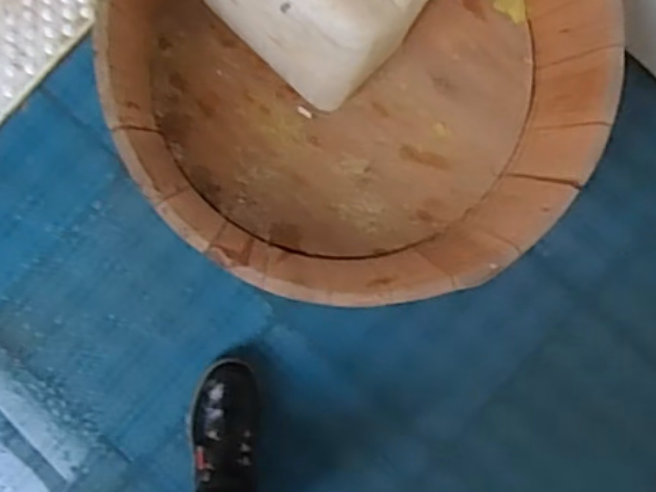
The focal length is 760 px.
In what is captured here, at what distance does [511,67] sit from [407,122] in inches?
6.03

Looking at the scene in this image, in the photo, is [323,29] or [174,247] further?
[174,247]

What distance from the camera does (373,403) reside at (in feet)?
3.553

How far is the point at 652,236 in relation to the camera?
3.564 ft

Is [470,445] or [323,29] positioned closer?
[323,29]

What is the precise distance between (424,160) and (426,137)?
0.102 feet

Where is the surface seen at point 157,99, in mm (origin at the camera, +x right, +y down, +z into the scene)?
(-225, -193, 981)

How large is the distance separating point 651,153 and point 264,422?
2.104ft

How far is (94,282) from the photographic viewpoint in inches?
41.06

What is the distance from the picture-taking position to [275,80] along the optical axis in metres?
1.008

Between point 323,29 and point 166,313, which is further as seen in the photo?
point 166,313

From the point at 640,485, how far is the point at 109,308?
0.762m

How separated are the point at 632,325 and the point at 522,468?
0.244 metres

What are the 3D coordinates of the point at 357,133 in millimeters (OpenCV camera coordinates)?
(37, -149, 1008)

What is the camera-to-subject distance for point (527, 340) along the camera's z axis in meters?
1.073

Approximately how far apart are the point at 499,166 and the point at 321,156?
0.230 metres

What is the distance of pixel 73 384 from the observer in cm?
103.6

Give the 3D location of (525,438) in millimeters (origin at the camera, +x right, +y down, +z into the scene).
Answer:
(261, 256, 1077)

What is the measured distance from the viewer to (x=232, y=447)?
3.196 ft

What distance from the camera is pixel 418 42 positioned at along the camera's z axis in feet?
3.337

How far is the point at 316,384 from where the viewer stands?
1.080 m
